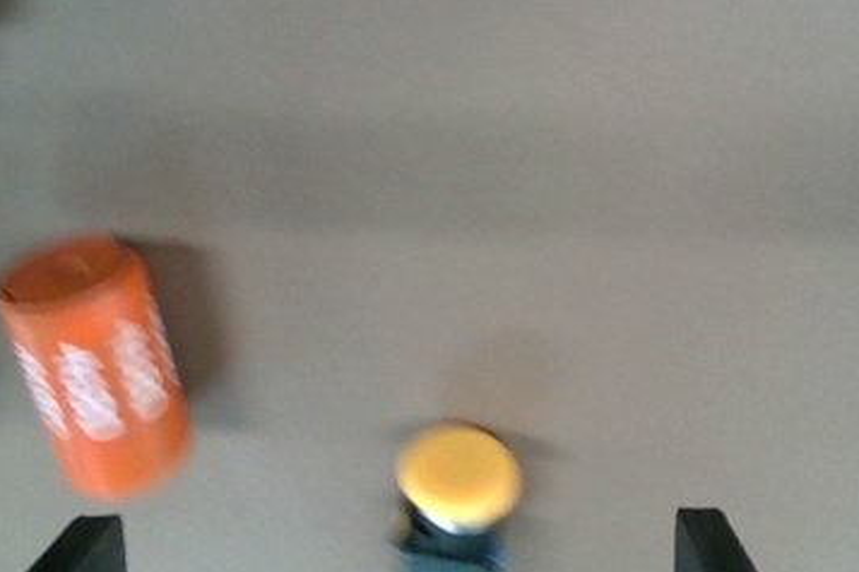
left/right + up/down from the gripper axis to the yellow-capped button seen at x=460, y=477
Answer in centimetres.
right by 0.9; down by 5.1
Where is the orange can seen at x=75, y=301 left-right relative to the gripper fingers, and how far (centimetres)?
left by 11.1
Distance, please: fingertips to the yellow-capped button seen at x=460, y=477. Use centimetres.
15.5
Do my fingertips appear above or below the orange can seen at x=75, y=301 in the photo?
below
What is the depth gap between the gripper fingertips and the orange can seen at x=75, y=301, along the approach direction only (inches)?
4.9
